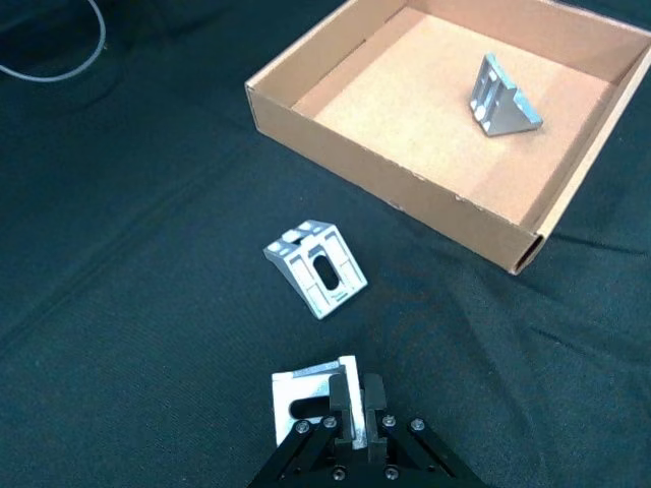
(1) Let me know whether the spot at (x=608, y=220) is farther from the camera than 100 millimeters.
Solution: Yes
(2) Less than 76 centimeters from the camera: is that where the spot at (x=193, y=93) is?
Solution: Yes
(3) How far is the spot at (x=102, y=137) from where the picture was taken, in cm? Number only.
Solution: 29.5
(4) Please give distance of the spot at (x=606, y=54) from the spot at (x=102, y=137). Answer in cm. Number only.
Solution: 38.0
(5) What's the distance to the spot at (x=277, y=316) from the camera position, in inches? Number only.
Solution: 8.8
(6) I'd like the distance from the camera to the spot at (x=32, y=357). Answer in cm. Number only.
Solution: 21.6
